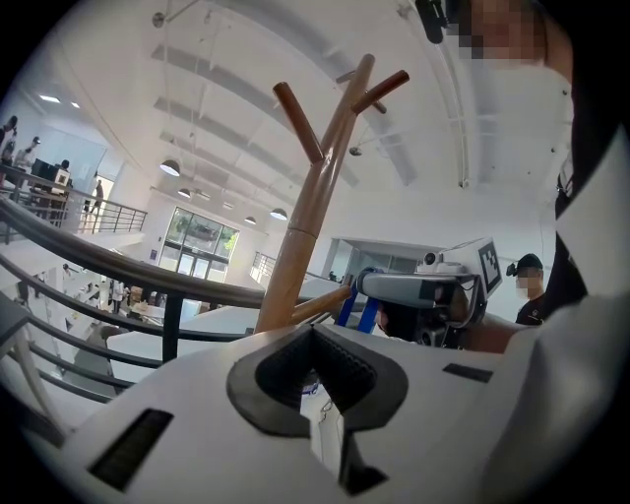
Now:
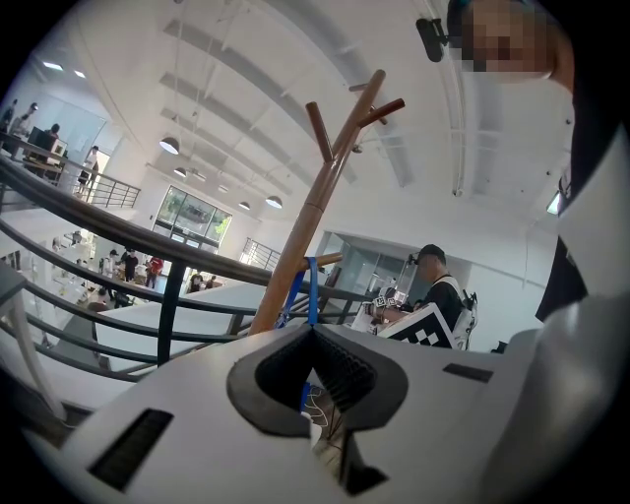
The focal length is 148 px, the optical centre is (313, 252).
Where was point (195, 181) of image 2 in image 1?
[200, 201]
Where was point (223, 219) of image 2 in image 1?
[232, 235]
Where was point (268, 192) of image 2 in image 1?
[272, 205]
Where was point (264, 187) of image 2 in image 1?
[268, 200]
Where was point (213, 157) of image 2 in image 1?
[214, 175]
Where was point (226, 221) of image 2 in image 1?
[234, 237]
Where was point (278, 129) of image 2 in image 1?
[274, 141]
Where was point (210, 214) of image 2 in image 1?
[218, 231]
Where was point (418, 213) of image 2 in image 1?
[426, 209]
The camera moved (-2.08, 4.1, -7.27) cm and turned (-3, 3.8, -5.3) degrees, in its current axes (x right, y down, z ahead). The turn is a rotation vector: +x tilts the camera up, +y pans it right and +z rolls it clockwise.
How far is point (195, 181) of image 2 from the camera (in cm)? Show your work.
Match in image 1: (200, 201)
Lens distortion: too large to triangulate
Depth ≈ 430.5 cm
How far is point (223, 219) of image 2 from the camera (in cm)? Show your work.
Match in image 1: (232, 235)
Lens distortion: too large to triangulate
Depth ≈ 548.6 cm
